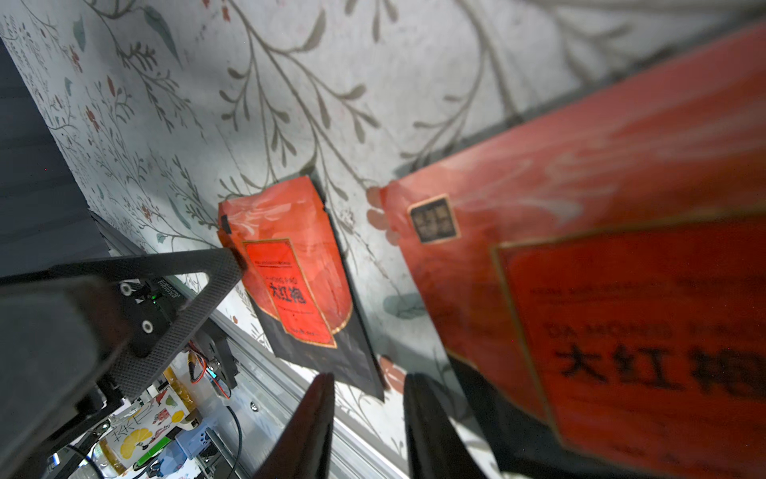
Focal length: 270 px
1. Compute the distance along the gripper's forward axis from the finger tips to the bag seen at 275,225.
0.032 m from the fingertips.
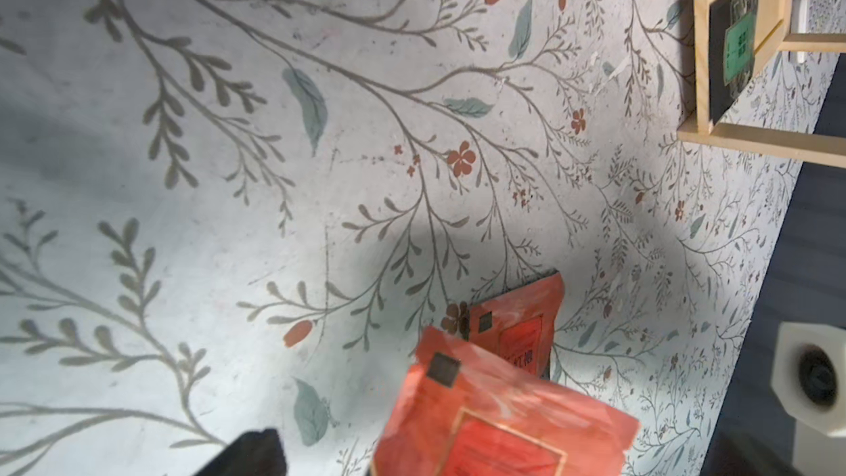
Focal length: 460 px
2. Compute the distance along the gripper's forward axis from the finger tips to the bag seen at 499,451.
0.036 m from the fingertips.
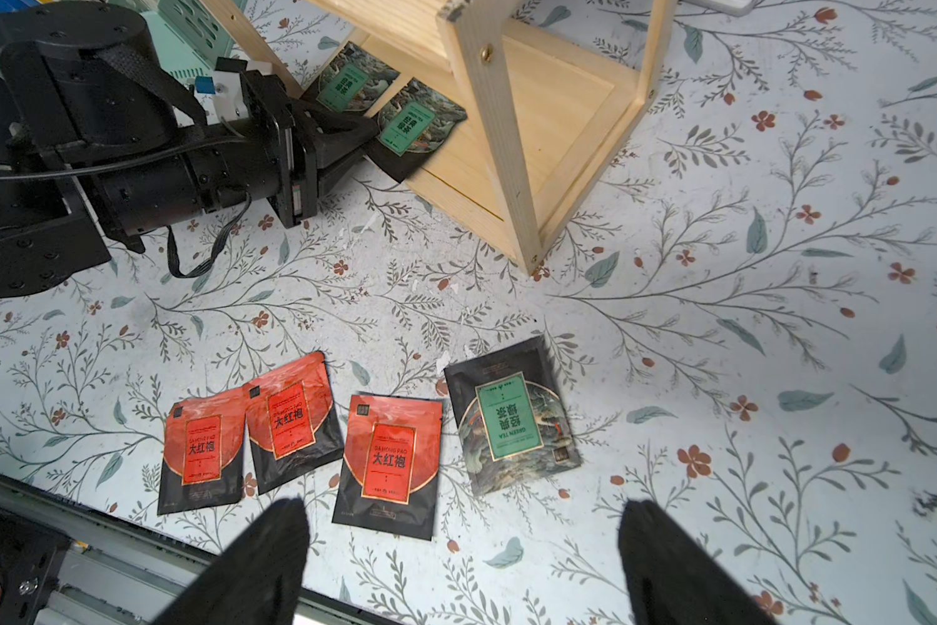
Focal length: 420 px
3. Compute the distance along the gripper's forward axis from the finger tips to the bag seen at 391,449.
0.173 m from the fingertips.
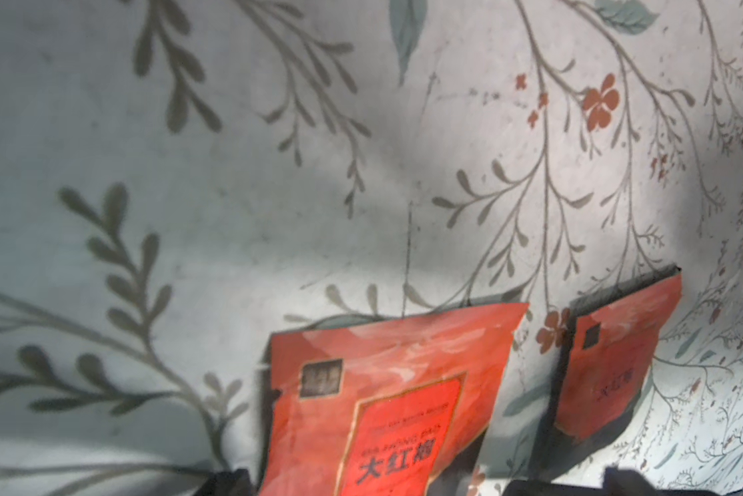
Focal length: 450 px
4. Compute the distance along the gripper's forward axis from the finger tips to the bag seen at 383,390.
0.024 m from the fingertips.
